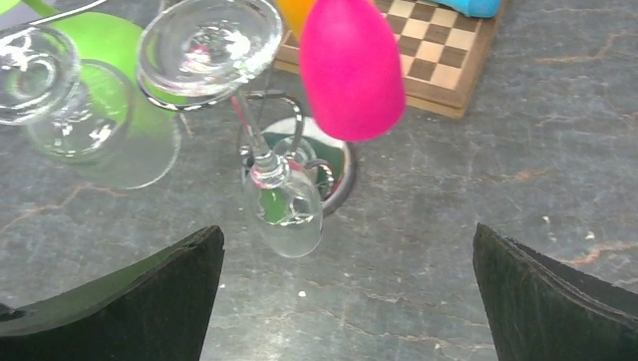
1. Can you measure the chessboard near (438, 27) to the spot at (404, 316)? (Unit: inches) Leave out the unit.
14.7
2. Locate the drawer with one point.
No drawer in view
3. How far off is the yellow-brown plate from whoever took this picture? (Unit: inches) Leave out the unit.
No yellow-brown plate visible
